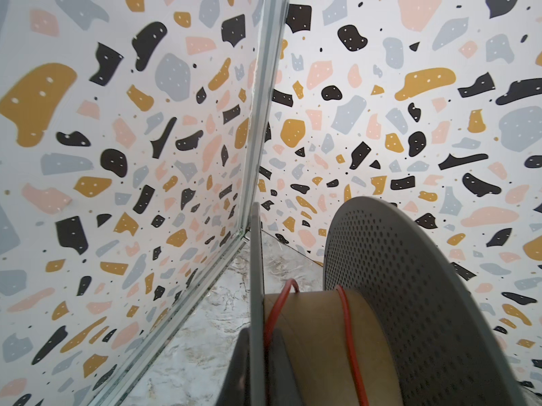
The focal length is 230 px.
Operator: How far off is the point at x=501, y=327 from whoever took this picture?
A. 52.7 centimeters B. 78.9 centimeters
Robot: A
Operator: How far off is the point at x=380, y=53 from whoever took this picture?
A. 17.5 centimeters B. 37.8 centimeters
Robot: B
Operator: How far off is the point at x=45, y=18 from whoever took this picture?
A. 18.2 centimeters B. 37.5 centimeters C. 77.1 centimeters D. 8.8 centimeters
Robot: A
